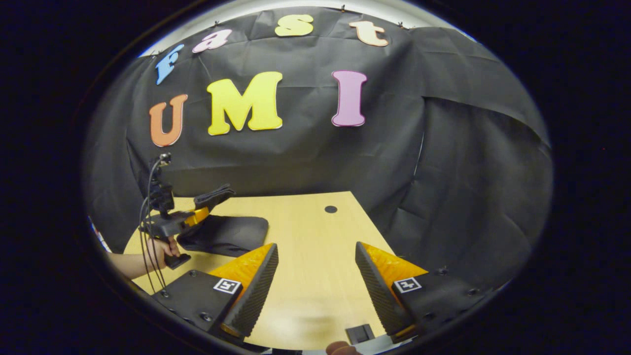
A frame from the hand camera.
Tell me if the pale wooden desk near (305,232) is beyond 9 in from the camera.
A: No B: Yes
B
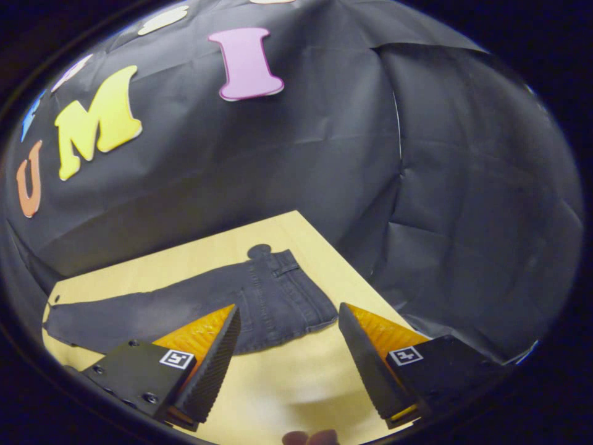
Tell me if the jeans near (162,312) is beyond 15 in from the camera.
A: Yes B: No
B
